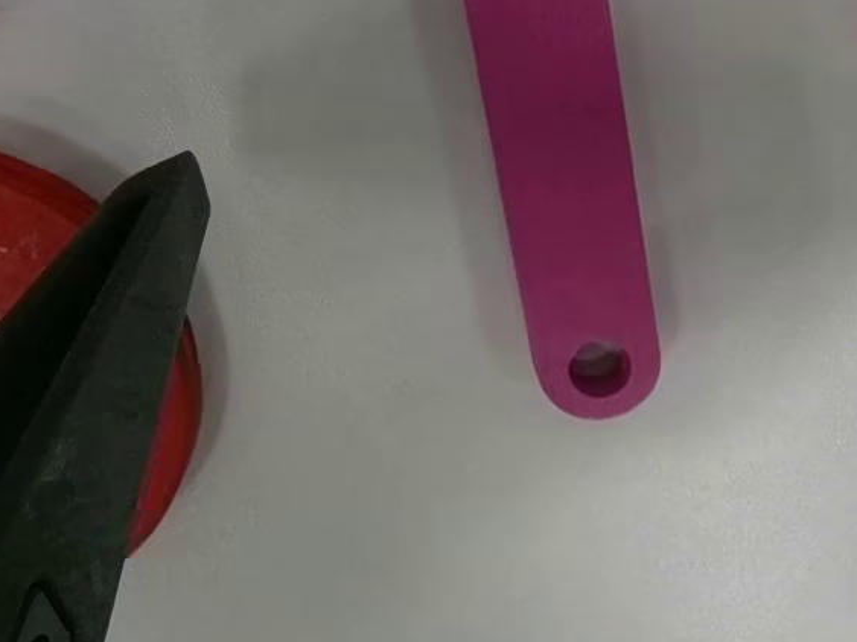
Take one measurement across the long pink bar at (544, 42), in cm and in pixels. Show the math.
Actual size: about 1.8 cm
Endpoints: (476, 54), (612, 32)
Size in pixels = sqrt((612 - 476)^2 + (54 - 32)^2) = 138 px
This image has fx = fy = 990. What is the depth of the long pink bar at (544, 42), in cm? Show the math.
Distance from the camera = focal length * actual size / size in pixels = 990 * 1.8 / 138 = 12.9 cm
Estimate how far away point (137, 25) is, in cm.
13.0
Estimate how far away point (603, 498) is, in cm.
15.7
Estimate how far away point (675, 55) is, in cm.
13.4
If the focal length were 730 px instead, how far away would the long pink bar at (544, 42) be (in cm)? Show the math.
Distance from the camera = focal length * actual size / size in pixels = 730 * 1.8 / 138 = 9.5 cm
